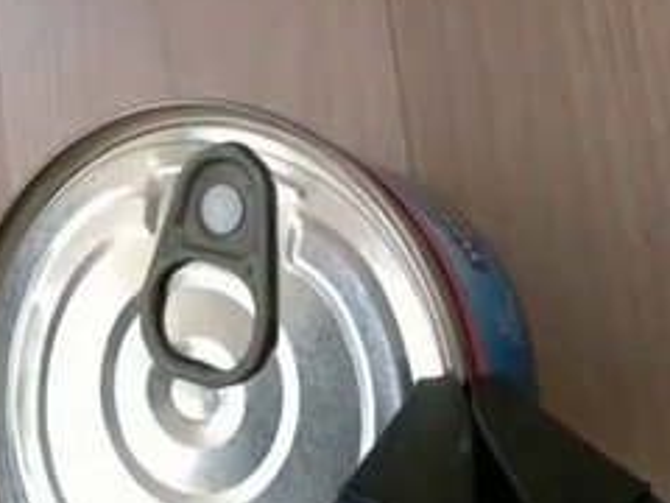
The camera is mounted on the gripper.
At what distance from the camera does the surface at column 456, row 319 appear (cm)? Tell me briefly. 11.0 centimeters or so.
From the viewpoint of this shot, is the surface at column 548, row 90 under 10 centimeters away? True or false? False.
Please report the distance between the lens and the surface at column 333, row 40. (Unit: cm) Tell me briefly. I'd say 16.1 centimeters.
